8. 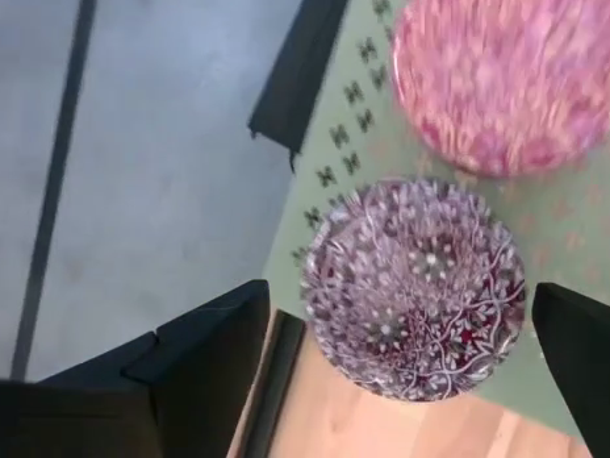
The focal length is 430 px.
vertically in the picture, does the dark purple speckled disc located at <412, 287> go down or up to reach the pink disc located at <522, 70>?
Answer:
Up.
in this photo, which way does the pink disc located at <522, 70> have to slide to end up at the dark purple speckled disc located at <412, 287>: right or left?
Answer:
Left.
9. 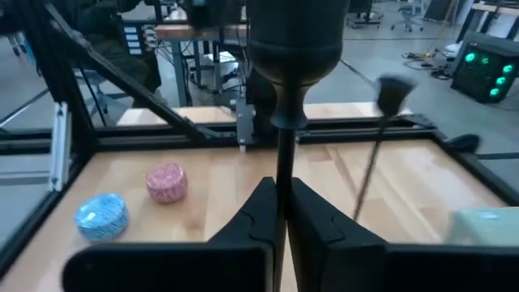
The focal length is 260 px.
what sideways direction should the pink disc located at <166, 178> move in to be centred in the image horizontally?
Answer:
Right.
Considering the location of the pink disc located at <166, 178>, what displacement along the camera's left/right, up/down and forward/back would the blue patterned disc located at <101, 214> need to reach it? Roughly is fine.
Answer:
Right by 7cm / up by 4cm / forward by 6cm.
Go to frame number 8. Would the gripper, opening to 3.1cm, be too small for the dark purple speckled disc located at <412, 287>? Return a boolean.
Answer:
True
